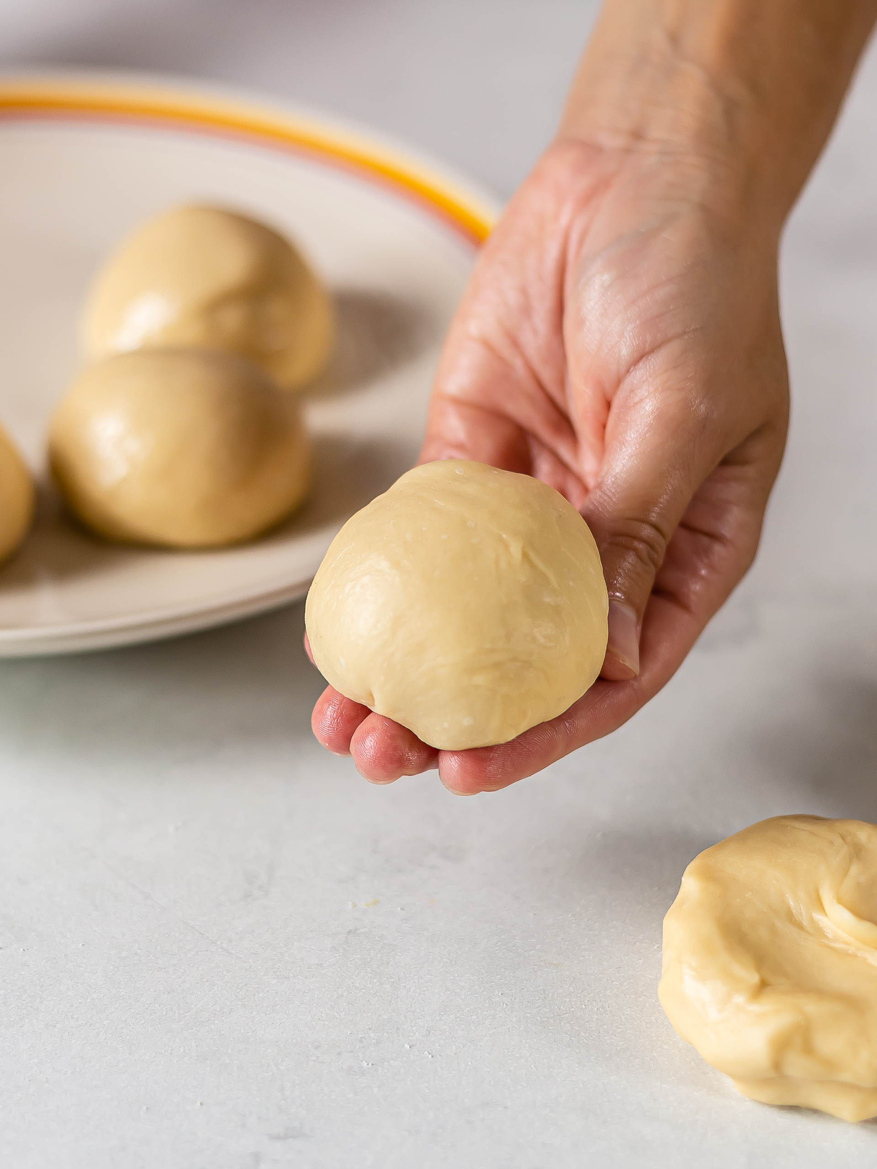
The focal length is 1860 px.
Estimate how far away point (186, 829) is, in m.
0.485
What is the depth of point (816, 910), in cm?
43.8
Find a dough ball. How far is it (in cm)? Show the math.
Position in the image: (462, 604)
Endpoints: (305, 618), (604, 593)
Size in pixels = √((604 - 305)² + (618 - 593)²) = 300 px
Actual size ≈ 6.8 cm
Distance from the camera = focal length × actual size / size in pixels = 1860 × 6.8 / 300 = 42.2 cm
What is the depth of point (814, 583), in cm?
58.1
